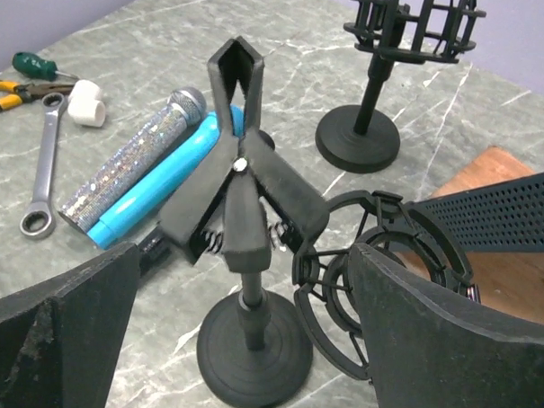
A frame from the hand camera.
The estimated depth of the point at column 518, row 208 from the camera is 229 millimetres.
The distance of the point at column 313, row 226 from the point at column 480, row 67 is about 618 millimetres.
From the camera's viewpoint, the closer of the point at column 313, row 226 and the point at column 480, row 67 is the point at column 313, row 226.
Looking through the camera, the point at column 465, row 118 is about 555 millimetres away.
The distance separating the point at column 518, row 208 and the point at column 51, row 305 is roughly 240 millimetres.
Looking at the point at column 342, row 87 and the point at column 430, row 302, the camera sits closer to the point at column 430, row 302.
